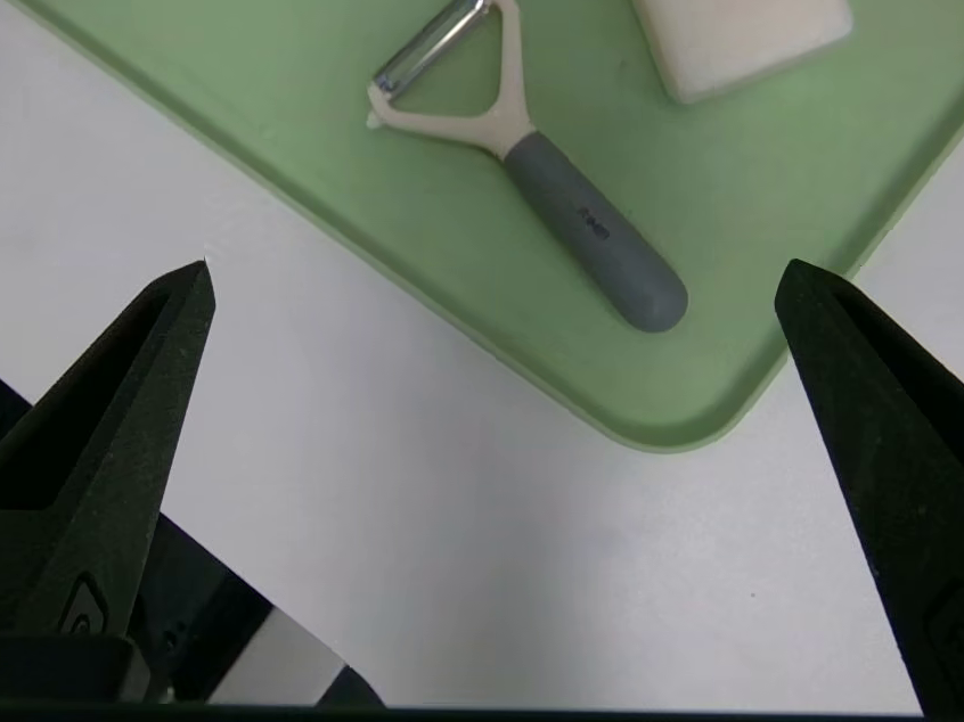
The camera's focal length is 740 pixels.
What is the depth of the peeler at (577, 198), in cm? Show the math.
Actual size ~ 14.5 cm
Edges: (420, 32), (684, 311)
Apparent size = sqrt((684 - 420)**2 + (311 - 32)**2) = 384 px
Depth = focal length * actual size / apparent size = 740 * 14.5 / 384 = 27.9 cm
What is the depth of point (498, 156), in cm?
28.1
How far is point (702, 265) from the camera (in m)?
0.273
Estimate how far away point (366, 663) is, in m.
0.303
